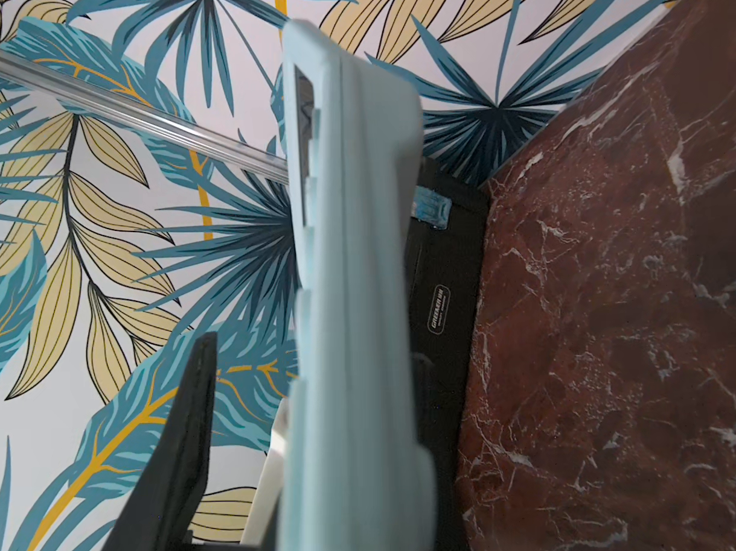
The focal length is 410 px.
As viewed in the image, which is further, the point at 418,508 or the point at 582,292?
the point at 582,292

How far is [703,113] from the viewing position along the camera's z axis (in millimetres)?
307

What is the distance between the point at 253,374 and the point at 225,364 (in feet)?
0.16

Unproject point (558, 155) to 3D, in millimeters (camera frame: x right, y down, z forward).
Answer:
(219, -131, 473)

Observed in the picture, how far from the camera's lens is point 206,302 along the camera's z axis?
2.256 feet

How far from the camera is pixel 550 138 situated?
1.634ft

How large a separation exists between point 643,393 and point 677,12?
310 millimetres

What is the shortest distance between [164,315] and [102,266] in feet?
0.41

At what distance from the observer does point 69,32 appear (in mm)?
604

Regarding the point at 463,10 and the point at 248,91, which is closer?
the point at 463,10

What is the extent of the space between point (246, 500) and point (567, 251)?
55.8cm

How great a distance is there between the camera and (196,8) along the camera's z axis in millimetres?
519

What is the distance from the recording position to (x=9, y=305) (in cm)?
59.3

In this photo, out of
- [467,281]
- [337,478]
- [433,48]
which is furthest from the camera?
[467,281]

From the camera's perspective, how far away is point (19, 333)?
0.59m

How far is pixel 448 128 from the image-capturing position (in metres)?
0.60

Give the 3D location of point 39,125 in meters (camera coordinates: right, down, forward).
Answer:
(-0.578, -0.246, 0.672)

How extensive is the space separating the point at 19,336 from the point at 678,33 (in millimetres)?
866

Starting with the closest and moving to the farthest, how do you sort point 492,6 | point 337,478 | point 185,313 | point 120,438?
point 337,478
point 492,6
point 120,438
point 185,313

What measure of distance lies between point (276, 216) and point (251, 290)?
14.6cm

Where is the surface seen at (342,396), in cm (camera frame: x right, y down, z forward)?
(-0.4, 1.7, 6.2)

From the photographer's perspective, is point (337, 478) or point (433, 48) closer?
point (337, 478)

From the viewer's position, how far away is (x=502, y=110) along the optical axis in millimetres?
551
